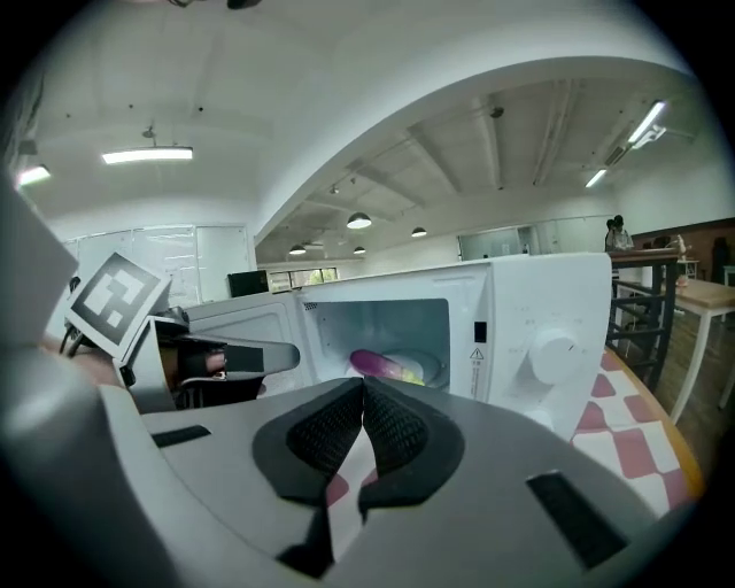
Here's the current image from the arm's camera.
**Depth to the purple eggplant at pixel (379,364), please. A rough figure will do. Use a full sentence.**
Relative to the camera, the purple eggplant at pixel (379,364) sits at a depth of 0.31 metres.

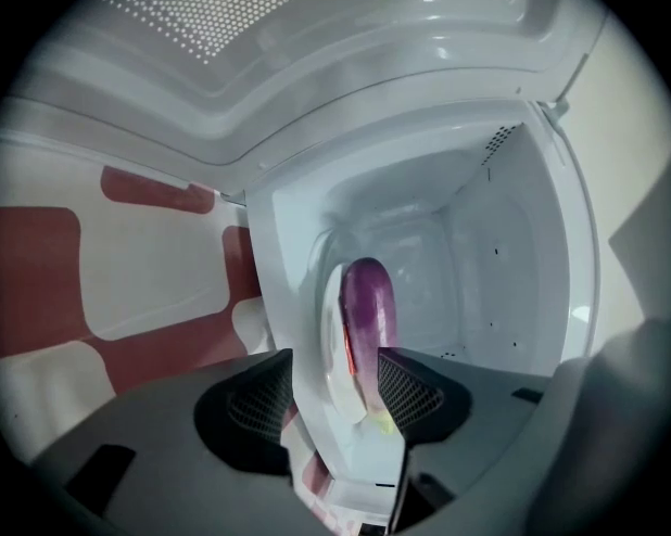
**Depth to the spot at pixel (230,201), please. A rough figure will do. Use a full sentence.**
Relative to the camera, the spot at pixel (230,201) sits at a depth of 0.12 metres.

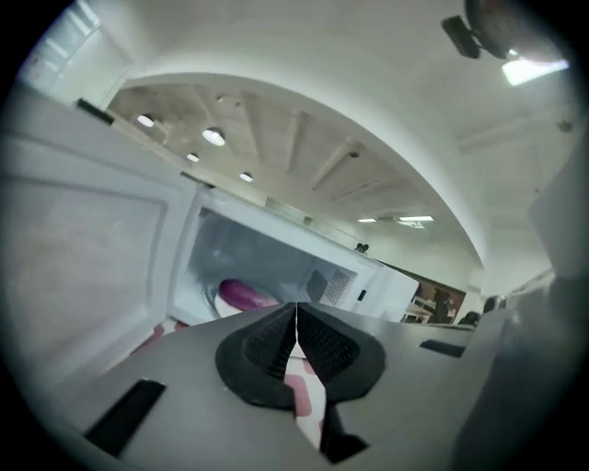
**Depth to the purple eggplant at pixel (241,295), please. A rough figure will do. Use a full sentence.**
Relative to the camera, the purple eggplant at pixel (241,295) sits at a depth of 0.24 metres.

